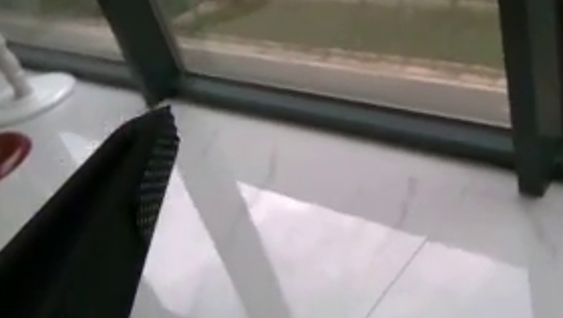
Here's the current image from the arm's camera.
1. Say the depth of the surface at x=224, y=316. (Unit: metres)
1.23 m
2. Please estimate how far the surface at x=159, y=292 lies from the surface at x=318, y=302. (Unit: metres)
0.33 m
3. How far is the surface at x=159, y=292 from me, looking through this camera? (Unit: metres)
1.33 m
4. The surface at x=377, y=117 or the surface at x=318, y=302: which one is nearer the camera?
the surface at x=318, y=302
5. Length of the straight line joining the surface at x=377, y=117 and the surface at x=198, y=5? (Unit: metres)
0.57 m
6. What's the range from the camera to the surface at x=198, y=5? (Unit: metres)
1.72 m
